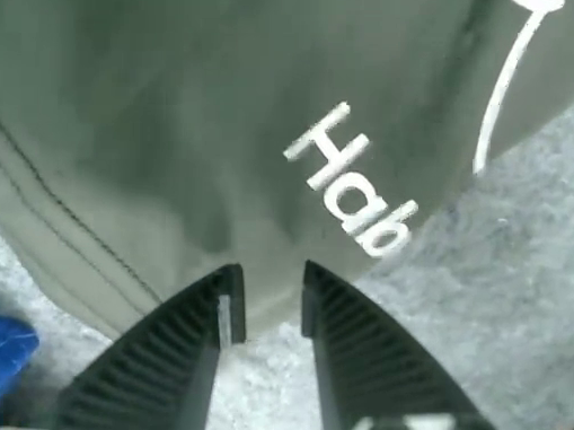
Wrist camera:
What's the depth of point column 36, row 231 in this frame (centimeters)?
It's roughly 15.1 centimeters from the lens.

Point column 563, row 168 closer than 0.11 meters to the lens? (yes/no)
no

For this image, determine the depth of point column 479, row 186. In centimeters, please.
The camera is 16.3 centimeters from point column 479, row 186.

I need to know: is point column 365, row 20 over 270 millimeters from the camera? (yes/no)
no

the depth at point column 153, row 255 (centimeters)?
Roughly 16.1 centimeters from the viewpoint.

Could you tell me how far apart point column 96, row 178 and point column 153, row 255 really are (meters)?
It's about 0.031 meters.

